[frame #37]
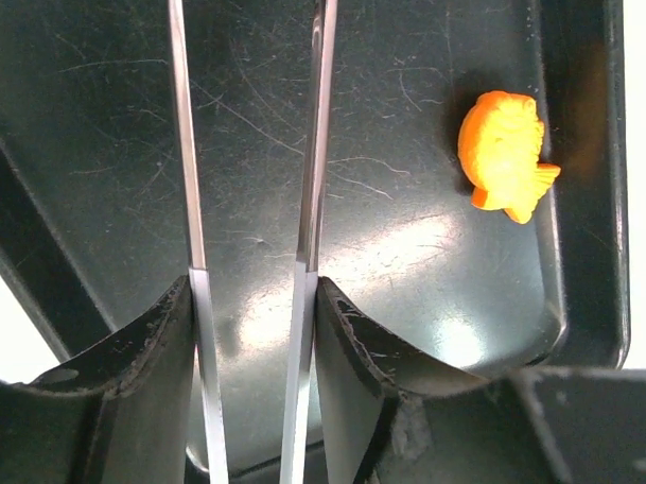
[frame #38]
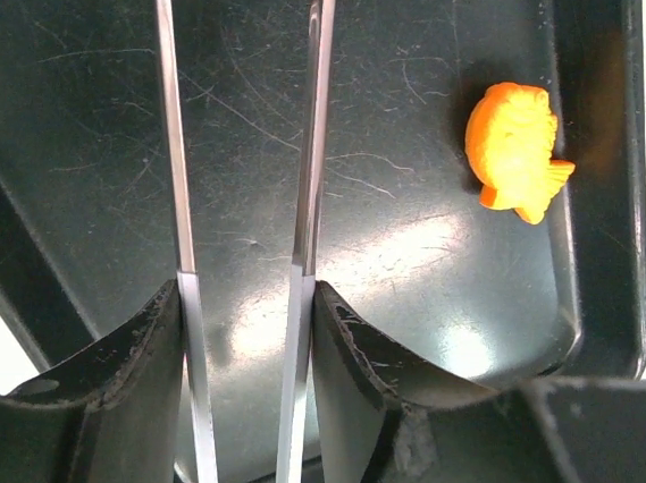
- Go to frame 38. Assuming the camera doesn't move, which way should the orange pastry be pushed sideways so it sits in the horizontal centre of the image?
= left
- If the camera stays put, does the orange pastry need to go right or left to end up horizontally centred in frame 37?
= left
